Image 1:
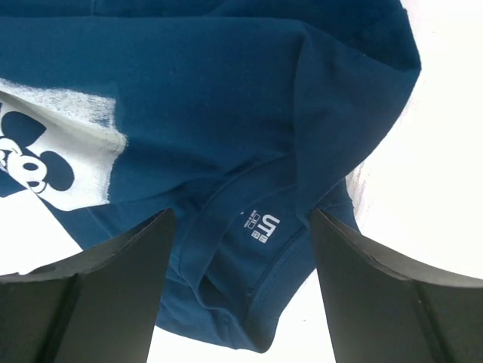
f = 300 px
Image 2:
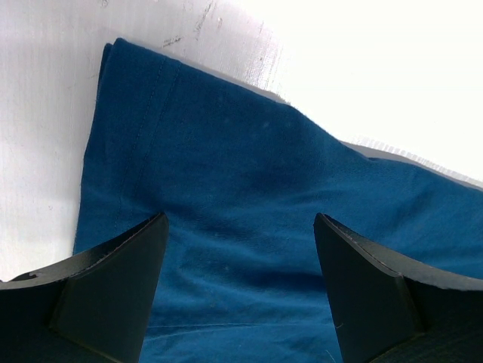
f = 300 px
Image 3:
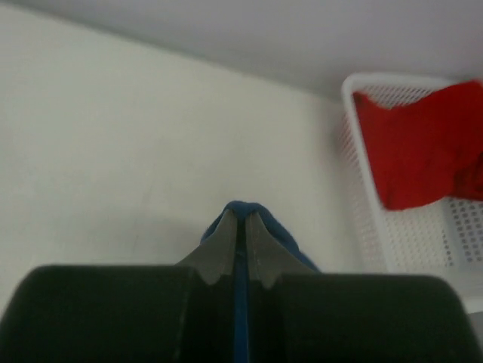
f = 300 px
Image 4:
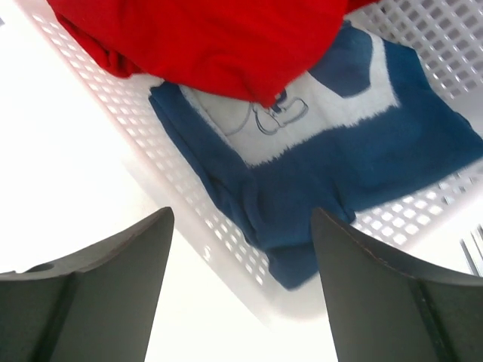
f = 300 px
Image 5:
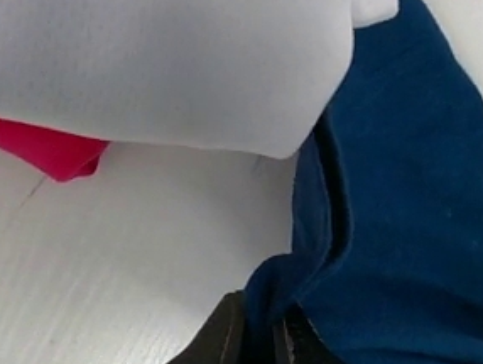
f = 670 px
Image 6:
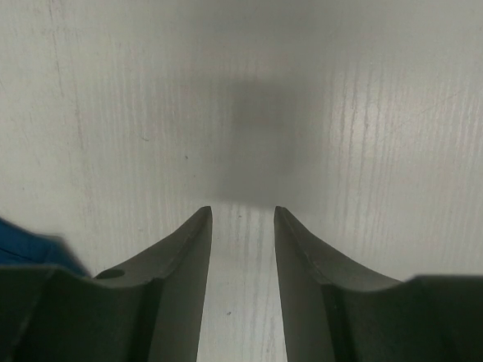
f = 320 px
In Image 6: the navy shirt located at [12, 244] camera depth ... 0.206m
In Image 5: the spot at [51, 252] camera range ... 0.193m
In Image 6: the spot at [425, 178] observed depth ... 0.156m
